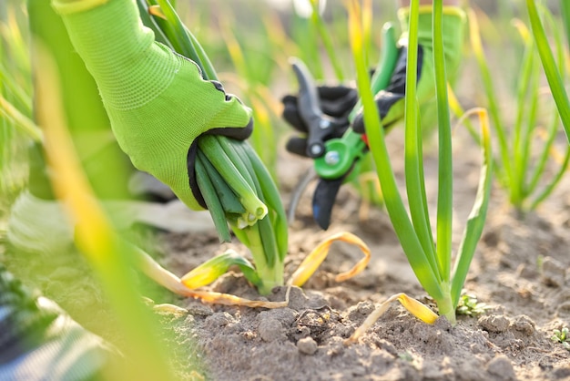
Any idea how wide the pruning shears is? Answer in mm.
Around 62 mm, I'd say.
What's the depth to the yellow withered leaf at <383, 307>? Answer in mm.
Roughly 593 mm from the viewpoint.
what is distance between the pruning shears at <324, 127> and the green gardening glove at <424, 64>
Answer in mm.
Around 102 mm, point to point.
